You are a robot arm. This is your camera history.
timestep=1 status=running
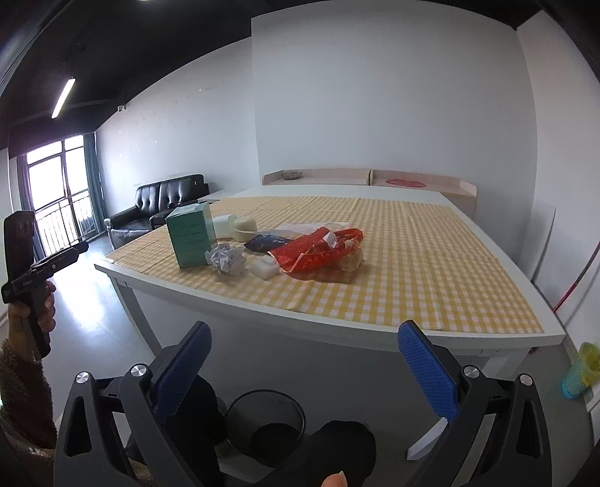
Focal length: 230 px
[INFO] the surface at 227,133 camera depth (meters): 2.3
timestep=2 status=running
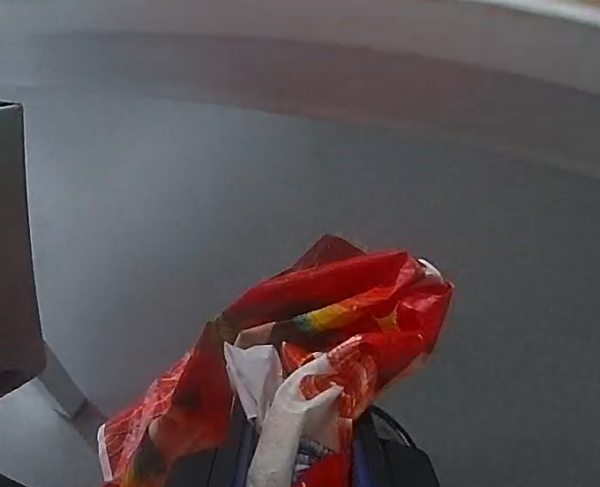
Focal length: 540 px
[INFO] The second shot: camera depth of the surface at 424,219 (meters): 1.2
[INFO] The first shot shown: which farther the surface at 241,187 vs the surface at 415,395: surface at 241,187
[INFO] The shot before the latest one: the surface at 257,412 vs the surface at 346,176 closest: surface at 257,412
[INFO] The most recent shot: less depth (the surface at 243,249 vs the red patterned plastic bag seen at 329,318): red patterned plastic bag seen at 329,318
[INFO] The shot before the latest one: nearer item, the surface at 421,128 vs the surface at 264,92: surface at 421,128
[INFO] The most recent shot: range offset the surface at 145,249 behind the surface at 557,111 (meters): 1.0
